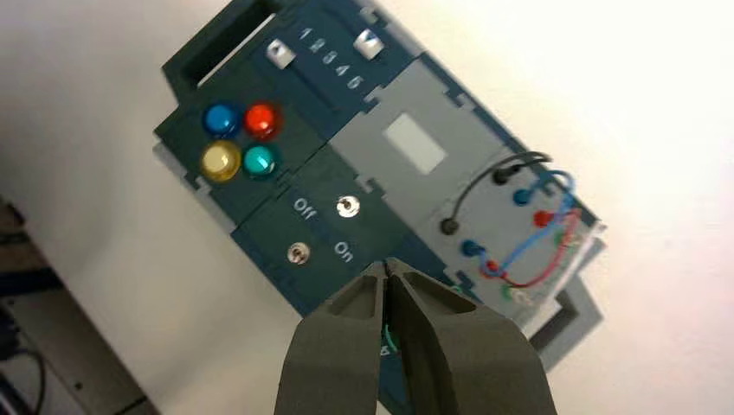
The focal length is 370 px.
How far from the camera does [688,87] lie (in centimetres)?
36.5

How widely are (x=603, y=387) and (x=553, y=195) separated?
21.4 centimetres

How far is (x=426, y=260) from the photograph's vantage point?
284 mm

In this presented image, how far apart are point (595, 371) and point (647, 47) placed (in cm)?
32.9

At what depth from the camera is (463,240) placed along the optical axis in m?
0.28

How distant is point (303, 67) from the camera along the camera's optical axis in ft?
0.99

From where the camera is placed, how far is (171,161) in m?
0.30

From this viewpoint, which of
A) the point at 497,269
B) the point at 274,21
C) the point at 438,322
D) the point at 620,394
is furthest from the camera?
the point at 620,394

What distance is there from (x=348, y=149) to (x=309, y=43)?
0.09 metres

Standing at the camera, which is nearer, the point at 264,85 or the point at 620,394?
the point at 264,85

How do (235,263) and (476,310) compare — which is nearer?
(476,310)

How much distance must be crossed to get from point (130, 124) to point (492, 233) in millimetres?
388

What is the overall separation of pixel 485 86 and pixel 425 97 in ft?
0.39

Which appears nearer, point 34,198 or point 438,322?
point 438,322

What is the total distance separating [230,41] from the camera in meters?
0.32

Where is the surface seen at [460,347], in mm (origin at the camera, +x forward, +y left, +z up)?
(74, -20, -28)

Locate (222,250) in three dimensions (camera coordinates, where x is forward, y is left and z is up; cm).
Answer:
(38.3, 14.4, -4.3)

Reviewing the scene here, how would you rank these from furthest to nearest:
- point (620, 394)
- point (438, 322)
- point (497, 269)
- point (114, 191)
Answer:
point (114, 191)
point (620, 394)
point (497, 269)
point (438, 322)

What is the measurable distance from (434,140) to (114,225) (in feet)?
1.14

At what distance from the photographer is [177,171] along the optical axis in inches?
11.89

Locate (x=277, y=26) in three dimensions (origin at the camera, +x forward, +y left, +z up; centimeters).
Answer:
(30.4, 7.0, 15.3)

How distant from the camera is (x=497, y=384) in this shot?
0.229 ft

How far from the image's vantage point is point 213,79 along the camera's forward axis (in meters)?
0.30
